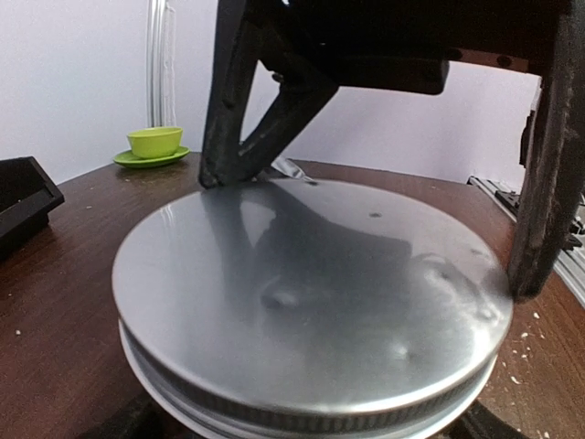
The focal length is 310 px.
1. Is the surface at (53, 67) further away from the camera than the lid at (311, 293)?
yep
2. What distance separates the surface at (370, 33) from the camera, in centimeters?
approximately 9.9 cm
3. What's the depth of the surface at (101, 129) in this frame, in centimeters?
approximately 50.7 cm
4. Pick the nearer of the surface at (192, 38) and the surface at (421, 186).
the surface at (421, 186)
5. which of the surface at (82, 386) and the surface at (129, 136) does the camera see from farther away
the surface at (129, 136)
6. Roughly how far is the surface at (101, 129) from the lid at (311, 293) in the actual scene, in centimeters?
approximately 64.5 cm
